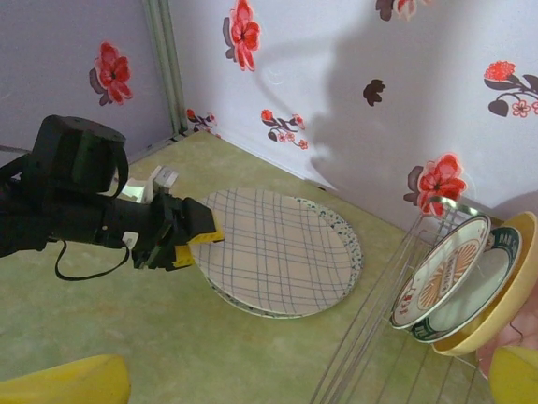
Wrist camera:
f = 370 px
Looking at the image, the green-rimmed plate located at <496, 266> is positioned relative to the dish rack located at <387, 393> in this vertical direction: up.
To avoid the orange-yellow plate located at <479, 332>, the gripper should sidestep left.
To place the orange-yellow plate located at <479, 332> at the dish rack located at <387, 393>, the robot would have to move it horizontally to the left in the image.
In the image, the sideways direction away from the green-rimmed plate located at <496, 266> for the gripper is left.
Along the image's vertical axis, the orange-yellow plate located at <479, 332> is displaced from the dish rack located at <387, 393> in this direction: up.
